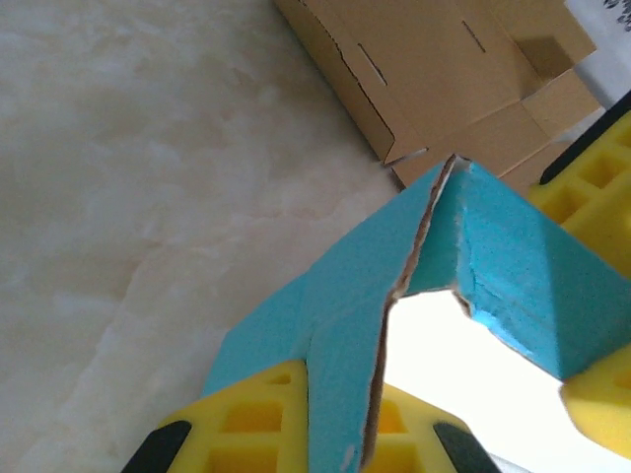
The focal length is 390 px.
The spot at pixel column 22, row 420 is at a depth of 14.4 centimetres.
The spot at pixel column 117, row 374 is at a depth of 16.1 centimetres.
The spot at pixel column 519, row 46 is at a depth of 39.3 centimetres.
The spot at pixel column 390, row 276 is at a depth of 7.1 centimetres.
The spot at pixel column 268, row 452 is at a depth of 5.8 centimetres.
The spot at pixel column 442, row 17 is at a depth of 35.6 centimetres.
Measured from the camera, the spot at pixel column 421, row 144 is 28.6 centimetres away.
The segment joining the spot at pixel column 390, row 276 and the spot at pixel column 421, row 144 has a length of 23.9 centimetres.
